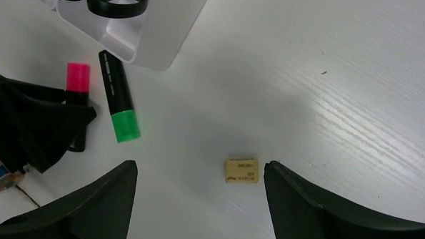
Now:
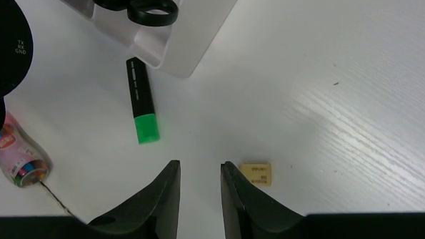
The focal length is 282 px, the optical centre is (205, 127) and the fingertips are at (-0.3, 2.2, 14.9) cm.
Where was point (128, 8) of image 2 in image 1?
out of view
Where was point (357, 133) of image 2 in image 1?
[346, 124]
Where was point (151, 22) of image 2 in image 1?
[116, 13]
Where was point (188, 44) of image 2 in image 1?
[163, 34]
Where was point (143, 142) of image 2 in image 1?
[122, 140]
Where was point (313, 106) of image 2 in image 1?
[300, 98]
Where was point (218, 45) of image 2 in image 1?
[197, 33]
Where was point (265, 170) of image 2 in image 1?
[252, 166]
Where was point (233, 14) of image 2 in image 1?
out of view
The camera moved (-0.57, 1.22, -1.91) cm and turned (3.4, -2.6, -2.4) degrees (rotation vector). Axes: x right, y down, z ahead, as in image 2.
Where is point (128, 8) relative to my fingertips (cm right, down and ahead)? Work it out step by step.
In image 1: out of view, so can't triangulate
Estimated depth ≈ 19.0 cm
Right of the camera = (x − centre x) × depth ÷ focal length = (128 − 205) × 19.0 ÷ 282 = -5.2 cm
Down from the camera = (y − centre y) × depth ÷ focal length = (8 − 127) × 19.0 ÷ 282 = -8.0 cm
Offset = (right, down, depth) − fingertips = (-5.2, -8.0, 19.0) − (-0.3, 2.2, 14.9) = (-4.9, -10.2, 4.1) cm
If I closed now, would that point be between the fingertips? no
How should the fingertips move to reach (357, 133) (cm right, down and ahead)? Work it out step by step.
In image 1: (346, 124)
Lens distortion: small
Without the rotation = (346, 124) rotated by (-3.4, 2.6, 2.4) degrees = (362, 147)
Parallax in y = 147 − 133 = 14 px
Pixels from centre = 147 − 127 = 20 px
Depth = (focal length × move down − pixels from centre × move ahead) ÷ parallax = (282 × 1.22 − 20 × (-1.91)) ÷ 14 = (344.04 − (-38.2)) ÷ 14 = 382.24 ÷ 14 = 27.3 cm
Right of the camera ≈ 14.9 cm
Down from the camera ≈ 0.6 cm
Offset = (right, down, depth) − fingertips = (14.9, 0.6, 27.3) − (-0.3, 2.2, 14.9) = (15.2, -1.6, 12.4) cm
If I closed now, would that point be between the fingertips? no
